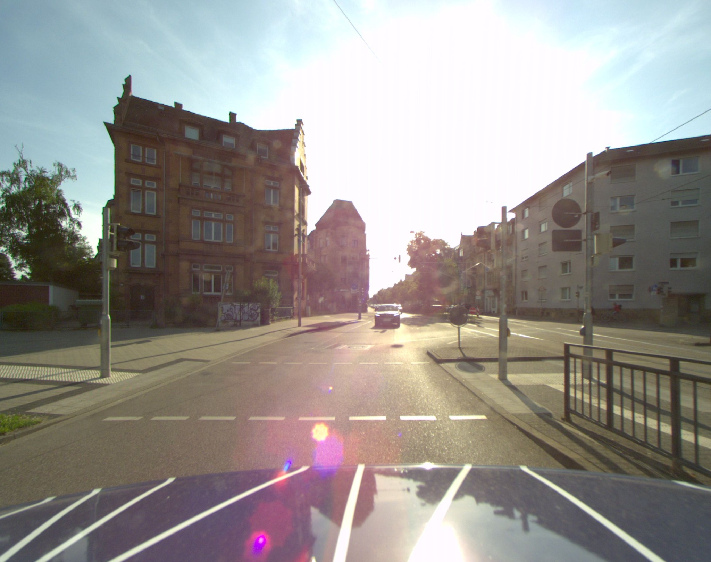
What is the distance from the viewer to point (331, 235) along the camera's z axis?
59.3 meters

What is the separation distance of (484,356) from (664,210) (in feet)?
108

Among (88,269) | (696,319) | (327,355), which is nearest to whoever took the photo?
(327,355)

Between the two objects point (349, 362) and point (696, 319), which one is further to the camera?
point (696, 319)

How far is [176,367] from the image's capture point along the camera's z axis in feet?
27.4

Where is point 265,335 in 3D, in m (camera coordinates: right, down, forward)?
(-4.37, 2.69, 15.27)

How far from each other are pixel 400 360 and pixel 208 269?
17.6 meters

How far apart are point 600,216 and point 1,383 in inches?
1609

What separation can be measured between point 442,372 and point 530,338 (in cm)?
1016

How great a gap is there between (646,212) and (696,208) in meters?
3.55

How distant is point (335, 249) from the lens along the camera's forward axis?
193ft

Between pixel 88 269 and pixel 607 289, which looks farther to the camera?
pixel 88 269

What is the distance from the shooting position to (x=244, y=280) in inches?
923

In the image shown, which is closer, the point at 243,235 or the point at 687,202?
the point at 243,235

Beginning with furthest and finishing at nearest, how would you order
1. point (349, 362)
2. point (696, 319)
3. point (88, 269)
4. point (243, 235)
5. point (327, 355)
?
1. point (88, 269)
2. point (696, 319)
3. point (243, 235)
4. point (327, 355)
5. point (349, 362)

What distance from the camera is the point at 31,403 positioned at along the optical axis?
524 centimetres

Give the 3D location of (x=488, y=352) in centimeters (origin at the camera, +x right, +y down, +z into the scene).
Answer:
(449, 243, 1040)

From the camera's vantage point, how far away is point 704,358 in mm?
9943

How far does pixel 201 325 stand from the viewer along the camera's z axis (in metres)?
18.0

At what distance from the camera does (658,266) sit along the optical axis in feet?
96.0

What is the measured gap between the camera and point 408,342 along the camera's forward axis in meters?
14.5

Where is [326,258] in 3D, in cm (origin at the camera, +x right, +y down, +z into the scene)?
(-544, -414, 6041)

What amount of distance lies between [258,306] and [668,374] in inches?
704
